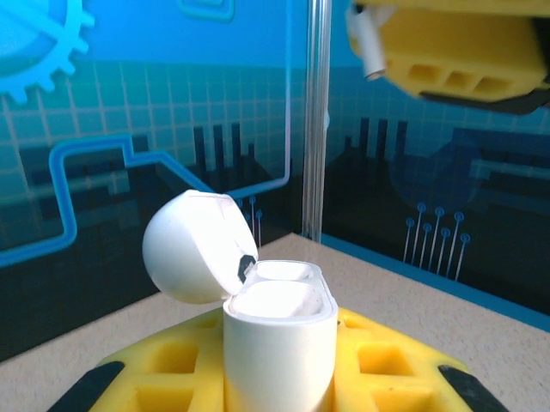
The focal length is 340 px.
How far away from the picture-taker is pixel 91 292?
53.9cm

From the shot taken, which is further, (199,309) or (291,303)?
(199,309)

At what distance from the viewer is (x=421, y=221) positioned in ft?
2.275

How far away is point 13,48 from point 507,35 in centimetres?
51.6

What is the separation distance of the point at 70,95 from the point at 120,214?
7.49 inches

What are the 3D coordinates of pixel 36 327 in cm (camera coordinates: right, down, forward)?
(-35.4, 18.1, 49.1)

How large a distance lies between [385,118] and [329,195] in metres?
0.239

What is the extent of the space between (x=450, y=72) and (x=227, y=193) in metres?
0.604

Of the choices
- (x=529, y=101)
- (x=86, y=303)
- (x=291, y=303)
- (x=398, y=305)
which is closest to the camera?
(x=291, y=303)

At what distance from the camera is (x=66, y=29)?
439mm

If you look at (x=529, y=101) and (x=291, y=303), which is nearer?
(x=291, y=303)

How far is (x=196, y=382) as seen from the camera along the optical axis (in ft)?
0.184

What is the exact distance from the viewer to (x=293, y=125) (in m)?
0.784

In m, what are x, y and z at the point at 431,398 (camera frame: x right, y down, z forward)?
(0.026, 0.031, 0.054)

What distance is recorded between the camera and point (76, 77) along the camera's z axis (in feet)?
1.509

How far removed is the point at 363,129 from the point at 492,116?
0.248 metres

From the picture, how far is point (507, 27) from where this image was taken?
104 millimetres

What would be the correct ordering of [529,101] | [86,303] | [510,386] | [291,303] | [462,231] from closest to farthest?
[291,303] → [529,101] → [510,386] → [86,303] → [462,231]

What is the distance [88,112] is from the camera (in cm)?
48.0

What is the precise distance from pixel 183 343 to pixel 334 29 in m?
0.790

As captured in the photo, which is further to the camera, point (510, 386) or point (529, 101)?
point (510, 386)

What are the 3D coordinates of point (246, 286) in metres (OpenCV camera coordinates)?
(-0.006, 0.017, 0.069)

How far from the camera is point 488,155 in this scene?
578 millimetres
